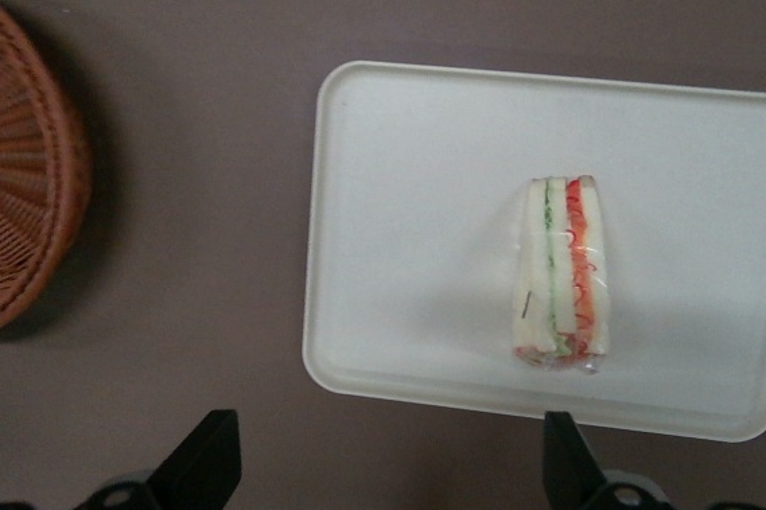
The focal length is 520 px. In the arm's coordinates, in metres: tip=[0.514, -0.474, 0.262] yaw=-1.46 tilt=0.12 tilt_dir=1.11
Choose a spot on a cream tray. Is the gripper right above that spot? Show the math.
Cream tray: pixel (403, 189)
Where the gripper would land: (449, 284)
Offset right in the picture ≈ -0.036 m
Offset up in the picture ≈ 0.075 m
Picture right, in the arm's axes = (cos(yaw), sin(yaw)) = (cos(-1.46), sin(-1.46)) = (0.111, -0.994)
Picture up, in the arm's axes = (-sin(yaw), cos(yaw)) = (0.994, 0.111)
Move = offset right × picture right + offset up × picture up = -0.036 × (0.111, -0.994) + 0.075 × (0.994, 0.111) = (0.071, 0.044) m
Target = tip + move = (0.514, -0.474) + (0.071, 0.044) = (0.585, -0.430) m
Distance to move = √(0.071² + 0.044²) = 0.084 m
Lined up (within 0.02 m)? 0.084 ≥ 0.02, so no
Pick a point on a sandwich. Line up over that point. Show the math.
Sandwich: pixel (563, 279)
Where the gripper would land: (449, 284)
Offset right in the picture ≈ 0.082 m
Offset up in the picture ≈ 0.011 m
Picture right, in the arm's axes = (cos(yaw), sin(yaw)) = (cos(-1.46), sin(-1.46)) = (0.111, -0.994)
Picture up, in the arm's axes = (-sin(yaw), cos(yaw)) = (0.994, 0.111)
Move = offset right × picture right + offset up × picture up = 0.082 × (0.111, -0.994) + 0.011 × (0.994, 0.111) = (0.020, -0.080) m
Target = tip + move = (0.514, -0.474) + (0.020, -0.080) = (0.534, -0.554) m
Distance to move = √(0.020² + (-0.080)²) = 0.082 m
Lined up to begin with (within 0.02 m)? 0.082 ≥ 0.02, so no
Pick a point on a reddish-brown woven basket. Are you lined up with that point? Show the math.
Reddish-brown woven basket: pixel (34, 189)
Where the gripper would land: (449, 284)
Offset right in the picture ≈ -0.337 m
Offset up in the picture ≈ 0.079 m
Picture right, in the arm's axes = (cos(yaw), sin(yaw)) = (cos(-1.46), sin(-1.46)) = (0.111, -0.994)
Picture up, in the arm's axes = (-sin(yaw), cos(yaw)) = (0.994, 0.111)
Move = offset right × picture right + offset up × picture up = -0.337 × (0.111, -0.994) + 0.079 × (0.994, 0.111) = (0.041, 0.344) m
Target = tip + move = (0.514, -0.474) + (0.041, 0.344) = (0.555, -0.130) m
Distance to move = √(0.041² + 0.344²) = 0.346 m
Lined up (within 0.02 m)? 0.346 ≥ 0.02, so no
